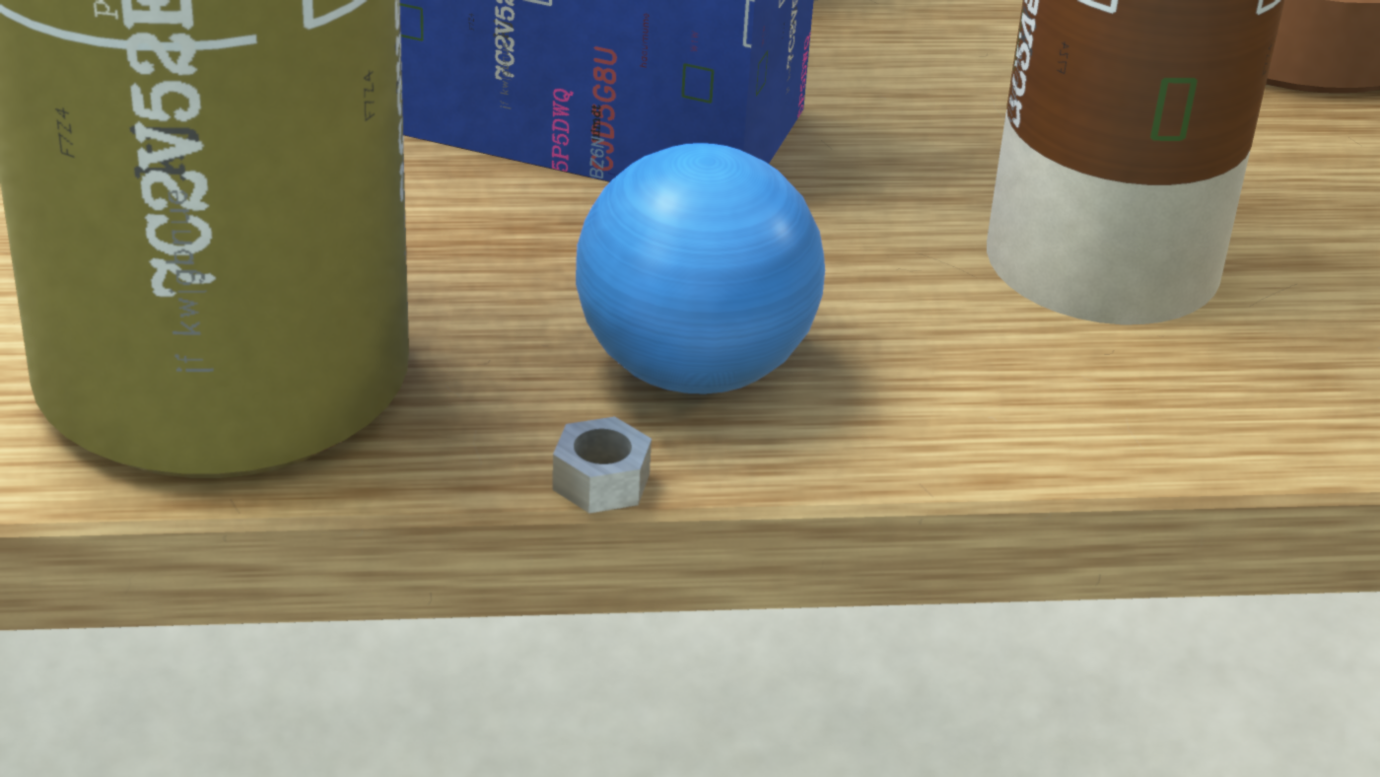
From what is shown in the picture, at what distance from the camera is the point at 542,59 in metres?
0.586

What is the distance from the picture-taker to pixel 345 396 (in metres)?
0.491

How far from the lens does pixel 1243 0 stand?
0.511m

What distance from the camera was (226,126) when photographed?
0.437 metres

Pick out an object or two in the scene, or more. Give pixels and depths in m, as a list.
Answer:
- nut (601,464): 0.488 m

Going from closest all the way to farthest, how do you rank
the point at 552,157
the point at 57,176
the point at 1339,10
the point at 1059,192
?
the point at 57,176 → the point at 1059,192 → the point at 552,157 → the point at 1339,10

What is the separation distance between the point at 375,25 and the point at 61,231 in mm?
75

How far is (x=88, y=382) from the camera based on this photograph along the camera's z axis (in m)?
0.477

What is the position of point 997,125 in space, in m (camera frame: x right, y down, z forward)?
(0.086, -0.073, 0.636)

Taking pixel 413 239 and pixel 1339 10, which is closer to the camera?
pixel 413 239

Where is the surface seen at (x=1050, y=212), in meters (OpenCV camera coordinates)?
(0.087, -0.042, 0.550)

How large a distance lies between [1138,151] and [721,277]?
0.111 metres

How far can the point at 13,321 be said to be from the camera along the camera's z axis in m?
0.537

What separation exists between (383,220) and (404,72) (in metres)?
0.132

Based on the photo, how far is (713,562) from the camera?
501mm

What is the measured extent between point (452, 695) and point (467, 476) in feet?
4.017

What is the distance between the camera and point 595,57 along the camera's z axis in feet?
1.904
